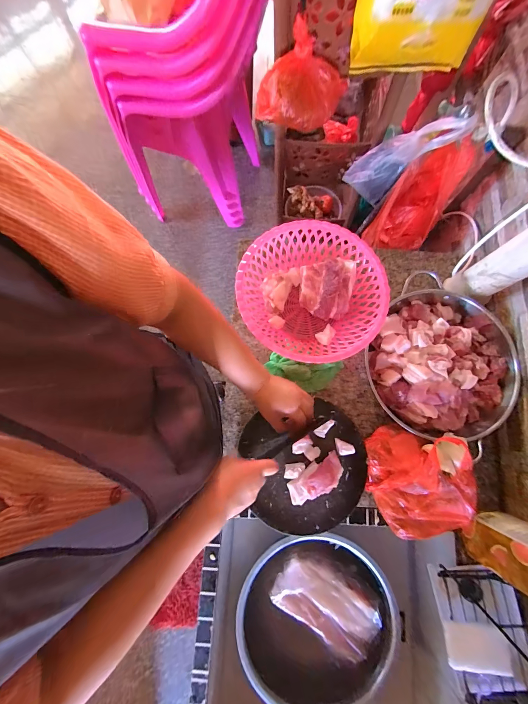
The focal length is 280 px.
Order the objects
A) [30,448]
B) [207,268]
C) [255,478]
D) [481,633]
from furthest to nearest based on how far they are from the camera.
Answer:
[207,268] → [481,633] → [255,478] → [30,448]

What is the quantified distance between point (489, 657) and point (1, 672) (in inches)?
27.50

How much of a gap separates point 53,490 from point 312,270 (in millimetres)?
580

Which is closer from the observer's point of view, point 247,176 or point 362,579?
point 362,579

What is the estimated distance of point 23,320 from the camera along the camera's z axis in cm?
17.8

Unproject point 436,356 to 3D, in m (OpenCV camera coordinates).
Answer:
(0.342, 0.009, 0.564)

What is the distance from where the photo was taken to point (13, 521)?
0.589 ft

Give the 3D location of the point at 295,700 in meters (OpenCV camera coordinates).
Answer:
(0.067, 0.740, 0.603)

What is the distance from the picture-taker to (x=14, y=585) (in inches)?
6.80

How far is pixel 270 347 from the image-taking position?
1.793 ft

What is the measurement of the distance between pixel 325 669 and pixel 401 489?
18.46 inches

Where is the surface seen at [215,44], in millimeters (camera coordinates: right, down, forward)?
(-124, -787, 727)

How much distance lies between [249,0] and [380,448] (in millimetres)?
1057

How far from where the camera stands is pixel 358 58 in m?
0.53

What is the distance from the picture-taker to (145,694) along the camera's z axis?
1115 millimetres

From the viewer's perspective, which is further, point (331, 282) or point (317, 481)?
point (331, 282)

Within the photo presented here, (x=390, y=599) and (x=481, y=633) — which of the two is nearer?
(x=481, y=633)

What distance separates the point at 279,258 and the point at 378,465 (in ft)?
1.62

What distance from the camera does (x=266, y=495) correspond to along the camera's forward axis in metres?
0.55

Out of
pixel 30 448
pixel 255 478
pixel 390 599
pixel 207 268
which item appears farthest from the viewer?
pixel 207 268

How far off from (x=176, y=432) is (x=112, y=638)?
22.9 centimetres

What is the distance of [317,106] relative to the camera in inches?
24.38

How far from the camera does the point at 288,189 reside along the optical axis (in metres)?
1.20
